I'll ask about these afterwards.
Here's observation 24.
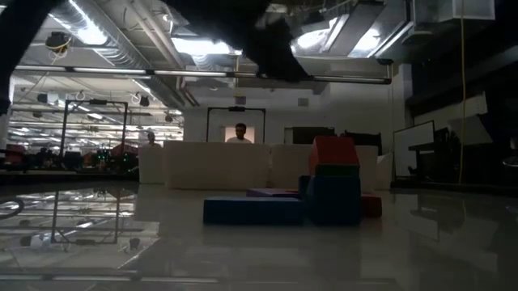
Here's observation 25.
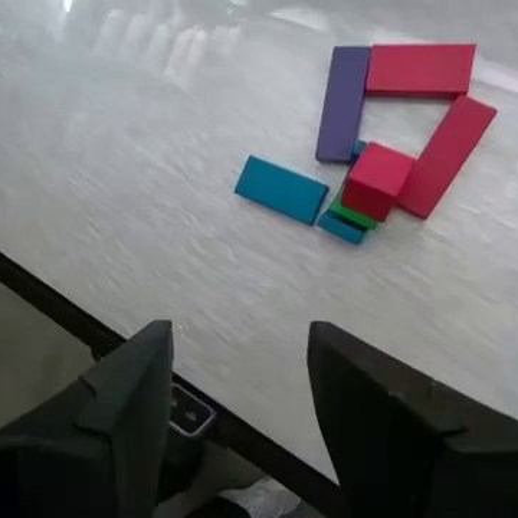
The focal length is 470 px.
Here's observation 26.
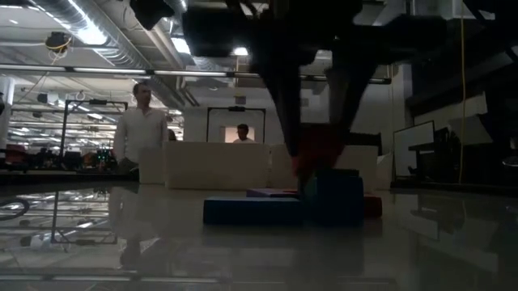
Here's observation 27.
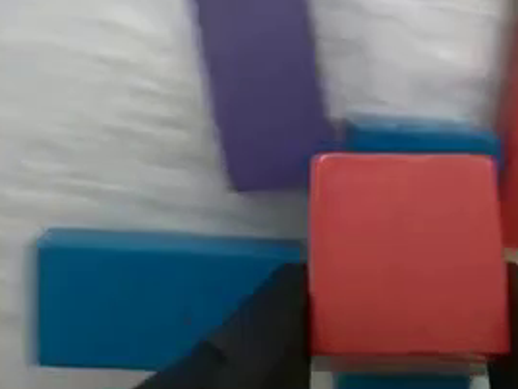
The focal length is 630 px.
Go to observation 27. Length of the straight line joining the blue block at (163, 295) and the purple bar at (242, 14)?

6.4 cm

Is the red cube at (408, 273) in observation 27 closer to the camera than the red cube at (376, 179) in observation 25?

yes

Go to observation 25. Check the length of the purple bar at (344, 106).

7.6 cm

